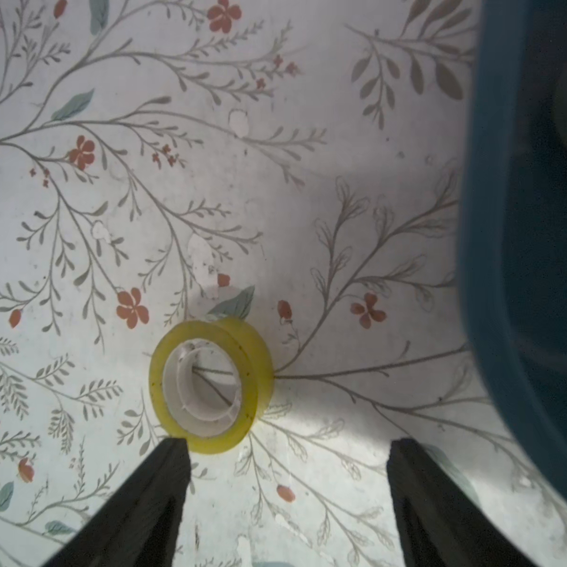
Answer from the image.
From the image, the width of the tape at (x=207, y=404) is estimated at 5.1cm.
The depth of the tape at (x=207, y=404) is 13.9cm.
